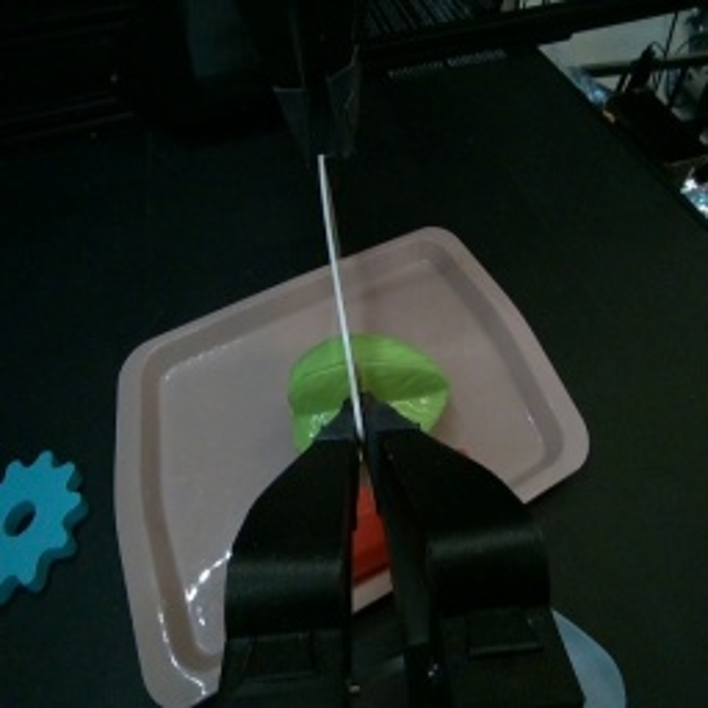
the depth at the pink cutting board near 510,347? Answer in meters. Around 0.243 m.
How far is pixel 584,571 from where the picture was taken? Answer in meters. Around 0.192 m.
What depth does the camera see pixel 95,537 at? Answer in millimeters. Around 199 mm.
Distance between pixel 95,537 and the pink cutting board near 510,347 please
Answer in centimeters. Around 22.2 cm.
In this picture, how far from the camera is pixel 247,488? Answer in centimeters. Around 20.9 cm.
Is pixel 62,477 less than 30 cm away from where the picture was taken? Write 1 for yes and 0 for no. 1
